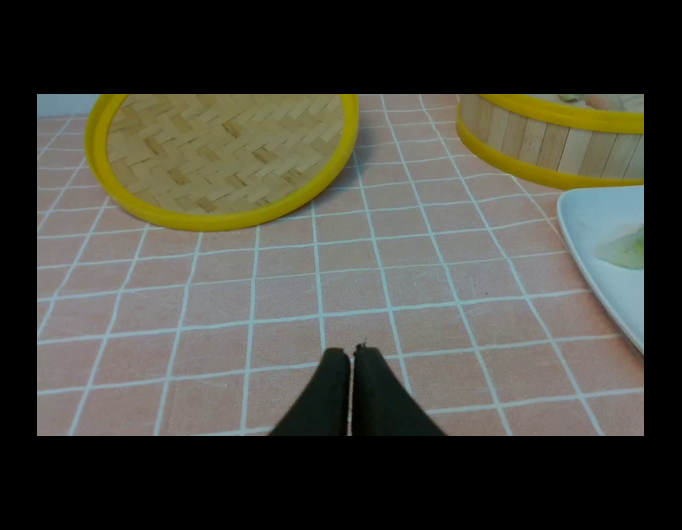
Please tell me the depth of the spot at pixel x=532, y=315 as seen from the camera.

303 mm.

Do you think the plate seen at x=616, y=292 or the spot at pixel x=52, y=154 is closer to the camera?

The plate seen at x=616, y=292.

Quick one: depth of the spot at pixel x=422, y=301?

315 mm.

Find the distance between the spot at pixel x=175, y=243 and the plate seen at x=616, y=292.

329 mm.

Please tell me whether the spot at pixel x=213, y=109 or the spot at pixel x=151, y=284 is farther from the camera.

The spot at pixel x=213, y=109.

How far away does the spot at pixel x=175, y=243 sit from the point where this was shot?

367 mm.

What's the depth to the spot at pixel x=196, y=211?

375 mm.

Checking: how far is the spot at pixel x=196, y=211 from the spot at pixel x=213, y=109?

110 mm.

